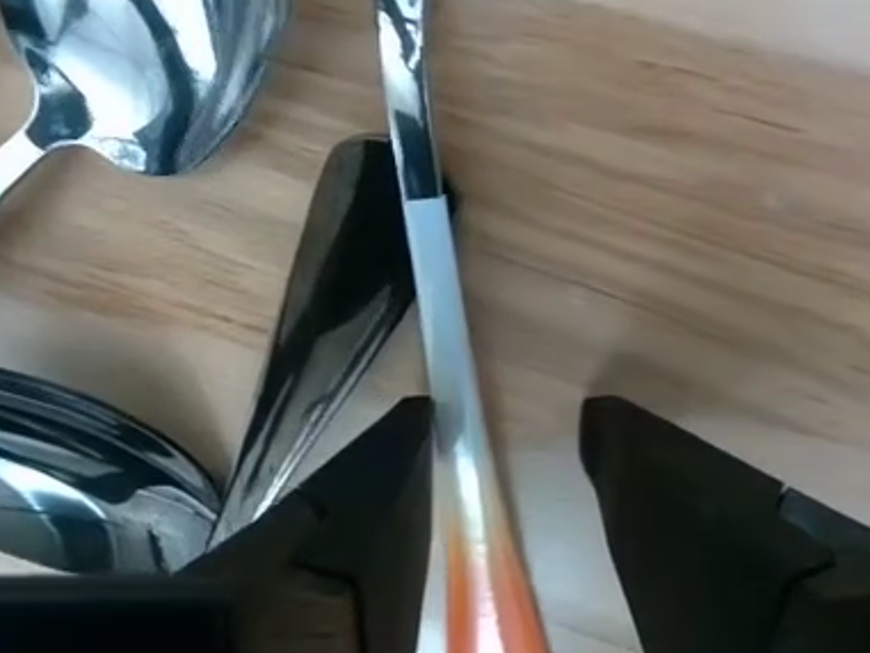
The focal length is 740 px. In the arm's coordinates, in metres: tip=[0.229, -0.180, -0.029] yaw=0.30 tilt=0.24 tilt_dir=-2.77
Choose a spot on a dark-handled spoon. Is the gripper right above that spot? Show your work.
Dark-handled spoon: pixel (320, 341)
Going straight down, the gripper lands at: (518, 431)
Error right in the image ≈ -0.028 m
Error up in the image ≈ 0.013 m
Image right, in the arm's axes = (cos(yaw), sin(yaw)) = (cos(0.30), sin(0.30)) = (0.955, 0.296)
Image up, in the arm's axes = (-sin(yaw), cos(yaw)) = (-0.296, 0.955)
Move = error right × image right + error up × image up = -0.028 × (0.955, 0.296) + 0.013 × (-0.296, 0.955) = (-0.031, 0.004) m
New position = tip + move = (0.229, -0.180) + (-0.031, 0.004) = (0.198, -0.176) m
Length of the move = √((-0.031)² + 0.004²) = 0.031 m
Lined up (within 0.02 m)? 0.031 ≥ 0.02, so no
